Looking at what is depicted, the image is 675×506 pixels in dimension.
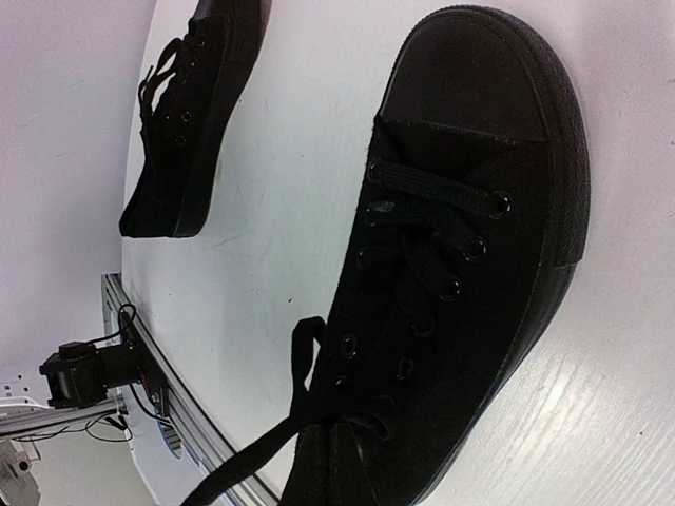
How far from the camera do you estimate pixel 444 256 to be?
0.12 meters

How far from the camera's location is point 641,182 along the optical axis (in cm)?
9.8

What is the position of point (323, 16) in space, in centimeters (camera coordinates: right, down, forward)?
(-0.4, -15.3, 20.0)

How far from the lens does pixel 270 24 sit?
0.779 ft

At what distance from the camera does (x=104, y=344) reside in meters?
0.61

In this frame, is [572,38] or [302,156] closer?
[572,38]

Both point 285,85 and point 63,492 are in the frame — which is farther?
point 63,492

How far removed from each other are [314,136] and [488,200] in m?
0.14

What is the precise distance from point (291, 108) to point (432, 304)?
16.8 centimetres

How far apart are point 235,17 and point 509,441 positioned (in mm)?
313

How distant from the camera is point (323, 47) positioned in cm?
20.2

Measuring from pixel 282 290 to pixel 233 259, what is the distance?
0.07m

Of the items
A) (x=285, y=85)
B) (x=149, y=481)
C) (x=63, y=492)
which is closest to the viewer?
(x=285, y=85)

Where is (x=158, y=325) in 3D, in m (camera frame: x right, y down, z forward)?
(-0.232, 0.097, 0.450)

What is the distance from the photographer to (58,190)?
0.47m

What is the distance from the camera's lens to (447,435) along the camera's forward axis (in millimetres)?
129

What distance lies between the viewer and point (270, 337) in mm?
264

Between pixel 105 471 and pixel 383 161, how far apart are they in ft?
5.64

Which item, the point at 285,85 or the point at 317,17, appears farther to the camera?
the point at 285,85

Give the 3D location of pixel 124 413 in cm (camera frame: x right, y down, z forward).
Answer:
(-45.4, 35.6, 66.6)

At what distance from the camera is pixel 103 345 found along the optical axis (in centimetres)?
60.6

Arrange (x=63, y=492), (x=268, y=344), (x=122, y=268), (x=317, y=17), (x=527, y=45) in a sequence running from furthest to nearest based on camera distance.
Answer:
(x=63, y=492) → (x=122, y=268) → (x=268, y=344) → (x=317, y=17) → (x=527, y=45)

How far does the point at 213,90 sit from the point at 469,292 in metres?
0.23
